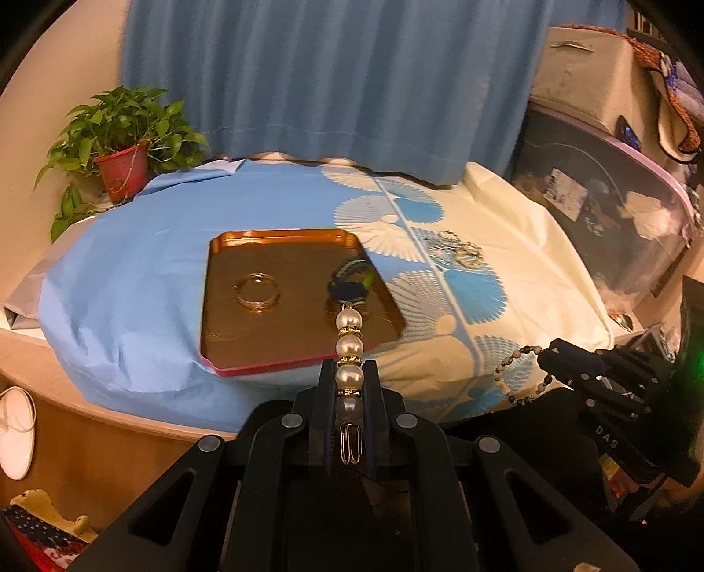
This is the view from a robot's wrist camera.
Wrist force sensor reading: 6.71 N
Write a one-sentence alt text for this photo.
A robot gripper reaches over a table covered with a blue and cream cloth, with a tray, some jewellery and a leafy potted plant on it.
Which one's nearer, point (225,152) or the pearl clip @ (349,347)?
Looks like the pearl clip @ (349,347).
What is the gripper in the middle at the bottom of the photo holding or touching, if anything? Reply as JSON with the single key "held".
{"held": "a piece with a row of pearl-like beads and metal parts"}
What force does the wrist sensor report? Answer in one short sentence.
The wrist sensor reports a force of 6.71 N.
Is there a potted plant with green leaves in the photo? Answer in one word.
Yes
